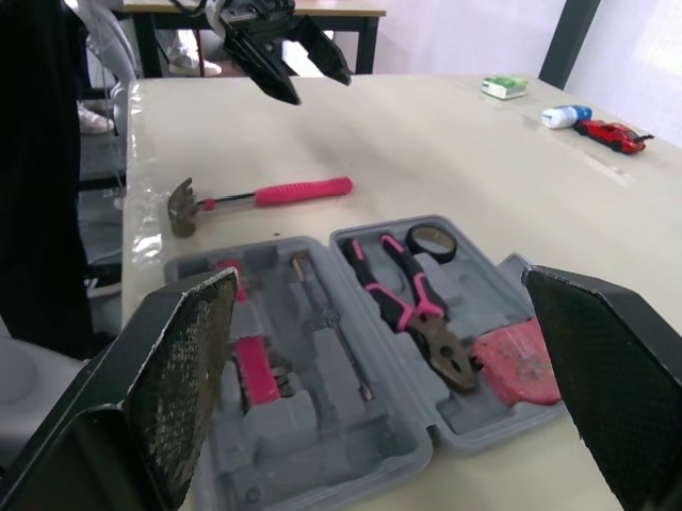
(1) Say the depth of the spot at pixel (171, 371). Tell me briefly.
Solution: The spot at pixel (171, 371) lies at roughly 66 mm from the camera.
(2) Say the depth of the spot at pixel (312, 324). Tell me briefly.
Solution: The spot at pixel (312, 324) lies at roughly 286 mm from the camera.
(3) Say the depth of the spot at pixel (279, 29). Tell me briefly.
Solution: The spot at pixel (279, 29) lies at roughly 370 mm from the camera.
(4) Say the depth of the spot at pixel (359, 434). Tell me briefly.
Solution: The spot at pixel (359, 434) lies at roughly 229 mm from the camera.
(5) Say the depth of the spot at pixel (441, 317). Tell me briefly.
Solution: The spot at pixel (441, 317) lies at roughly 289 mm from the camera.
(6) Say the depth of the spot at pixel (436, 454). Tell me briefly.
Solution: The spot at pixel (436, 454) lies at roughly 230 mm from the camera.
